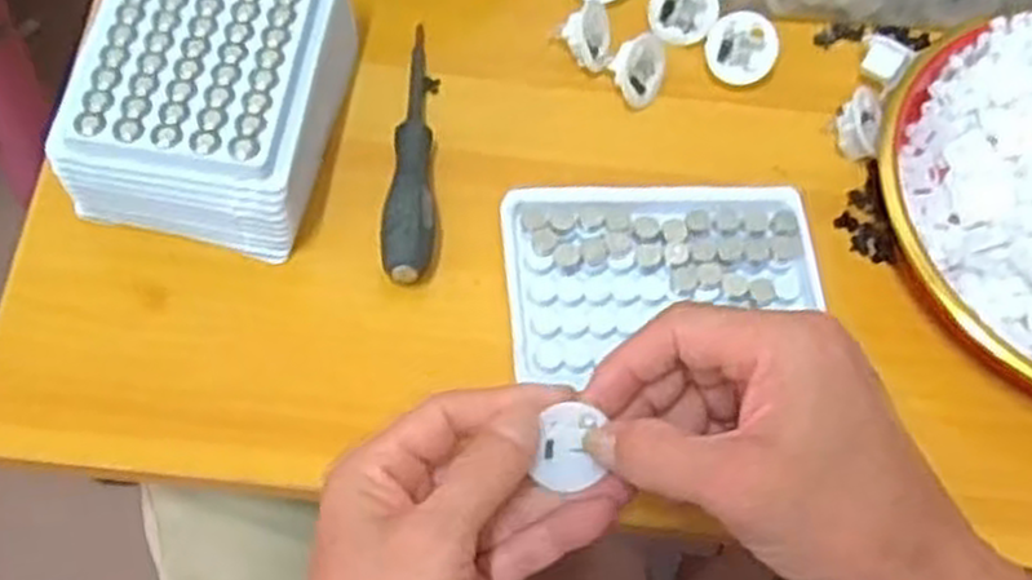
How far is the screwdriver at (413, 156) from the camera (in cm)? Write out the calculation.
Edge pixels: (416, 28), (414, 285)
Real size parallel to the image plane ≈ 11.5 cm
Size in pixels = sqrt((416 - 414)^2 + (285 - 28)^2) = 257 px
Focal length ≈ 1010 px
Distance from the camera = focal length * real size / size in pixels = 1010 * 11.5 / 257 = 45.2 cm
